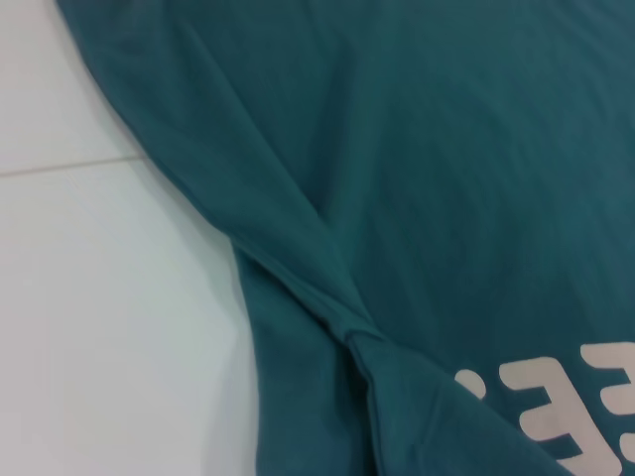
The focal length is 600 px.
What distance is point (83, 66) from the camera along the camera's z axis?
0.330 m

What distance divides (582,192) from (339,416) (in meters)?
0.190

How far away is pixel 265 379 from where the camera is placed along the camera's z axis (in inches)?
9.16

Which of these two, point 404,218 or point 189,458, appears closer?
point 189,458

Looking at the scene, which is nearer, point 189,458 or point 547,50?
point 189,458

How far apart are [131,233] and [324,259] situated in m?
0.086

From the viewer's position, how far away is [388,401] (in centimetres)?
23.3

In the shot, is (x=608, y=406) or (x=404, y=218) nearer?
(x=608, y=406)

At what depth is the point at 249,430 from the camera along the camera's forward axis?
222 millimetres

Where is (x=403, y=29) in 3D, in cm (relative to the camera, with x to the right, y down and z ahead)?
(6.0, -13.9, 39.7)

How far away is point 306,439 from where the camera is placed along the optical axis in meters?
0.219

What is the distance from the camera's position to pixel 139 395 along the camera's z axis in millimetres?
224

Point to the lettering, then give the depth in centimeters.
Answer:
(575, 407), 24.5 centimeters

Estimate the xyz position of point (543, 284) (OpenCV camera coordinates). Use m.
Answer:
(0.107, 0.020, 0.282)

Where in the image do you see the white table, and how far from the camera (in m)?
[90, 328], 0.238 m

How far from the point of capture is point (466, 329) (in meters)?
0.260

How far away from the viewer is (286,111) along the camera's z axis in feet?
1.084

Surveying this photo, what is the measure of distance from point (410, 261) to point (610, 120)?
0.598 ft

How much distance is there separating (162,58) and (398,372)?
0.717ft
